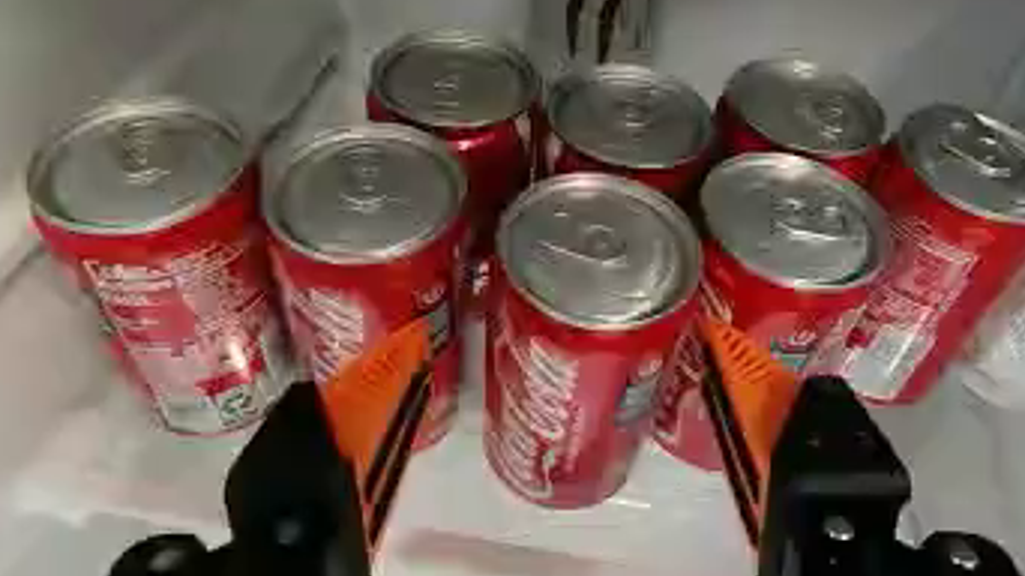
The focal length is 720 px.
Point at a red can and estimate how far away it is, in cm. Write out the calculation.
Pixel: (600, 259)
Edges: (492, 333), (674, 350)
Span in the image = √((674 − 492)² + (350 − 333)²) = 183 px
Real span ≈ 4.8 cm
Depth = focal length × real span / span in the image = 720 × 4.8 / 183 = 18.9 cm
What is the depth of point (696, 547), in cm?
23.6
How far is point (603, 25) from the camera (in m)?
0.312
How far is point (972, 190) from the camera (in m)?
0.221
